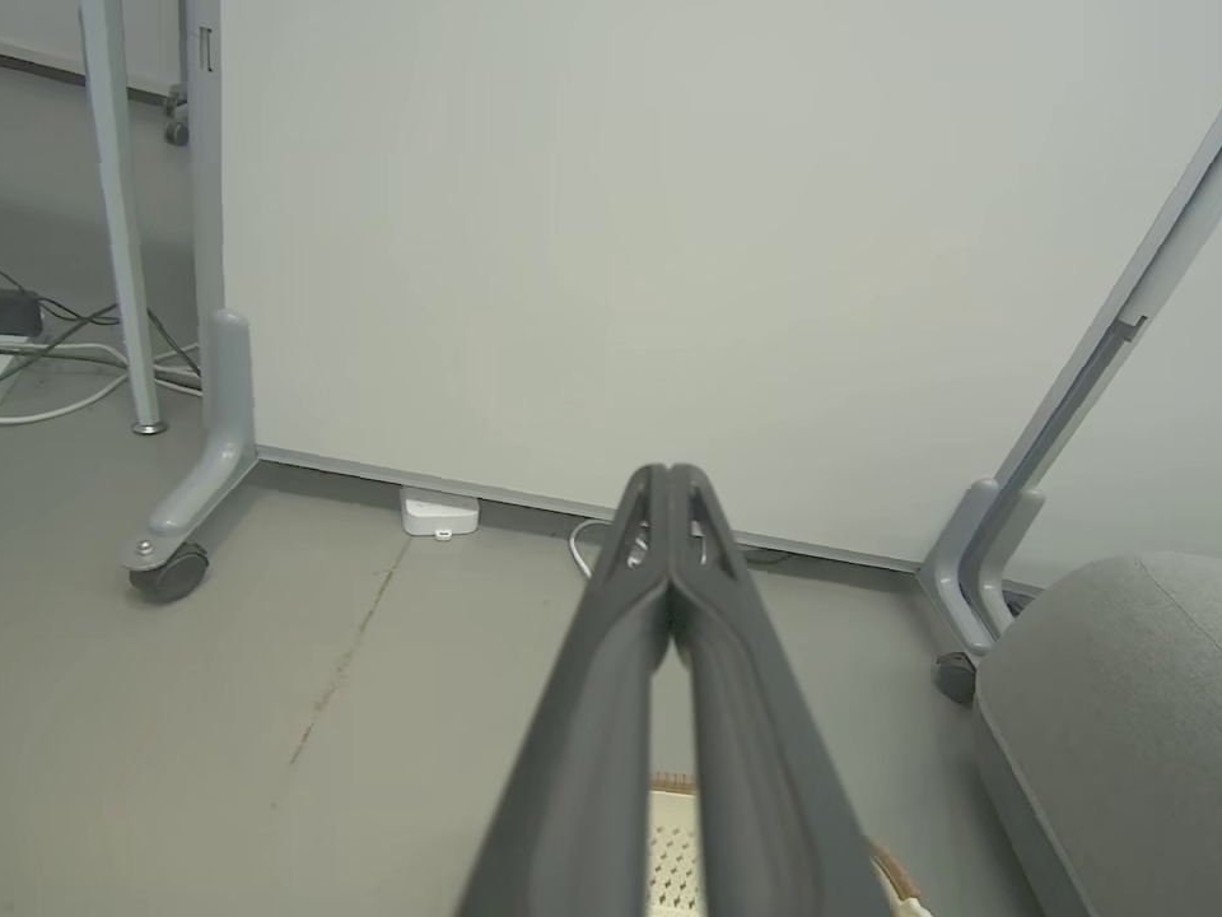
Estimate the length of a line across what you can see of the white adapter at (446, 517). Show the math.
Physical size ≈ 9.7 cm
Endpoints: (401, 509), (478, 523)
Size in pixels = √((478 − 401)² + (523 − 509)²) = 78 px
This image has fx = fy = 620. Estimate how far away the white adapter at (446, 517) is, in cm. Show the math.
Depth = focal length × physical size / size in pixels = 620 × 9.7 / 78 = 77.1 cm
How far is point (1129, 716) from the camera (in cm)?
49.7
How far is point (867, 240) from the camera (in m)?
0.679
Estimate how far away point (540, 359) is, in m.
0.717
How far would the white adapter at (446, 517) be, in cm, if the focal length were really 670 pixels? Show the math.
Depth = focal length × physical size / size in pixels = 670 × 9.7 / 78 = 83.3 cm
